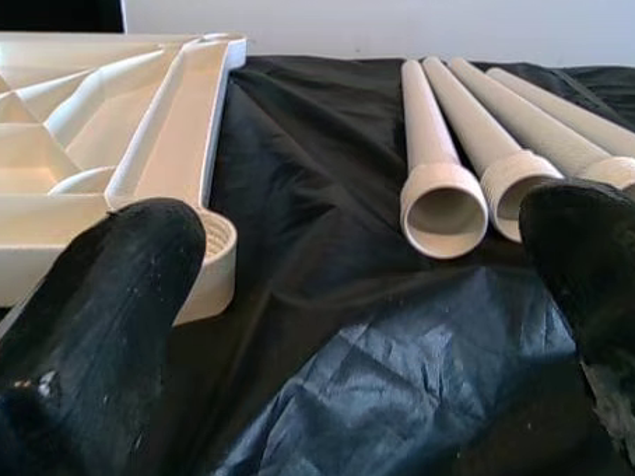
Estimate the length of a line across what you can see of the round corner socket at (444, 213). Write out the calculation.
Physical span: about 5.4 cm
Edge pixels: (444, 164), (444, 258)
Apparent span = 258 - 164 = 94 px
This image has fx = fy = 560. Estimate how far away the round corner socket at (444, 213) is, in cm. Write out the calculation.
Depth = focal length * physical span / apparent span = 560 * 5.4 / 94 = 32.2 cm
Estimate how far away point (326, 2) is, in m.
0.81
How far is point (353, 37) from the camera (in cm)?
82.7
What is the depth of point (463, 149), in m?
0.42
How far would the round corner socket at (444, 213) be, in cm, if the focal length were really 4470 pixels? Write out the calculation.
Depth = focal length * physical span / apparent span = 4470 * 5.4 / 94 = 256.8 cm
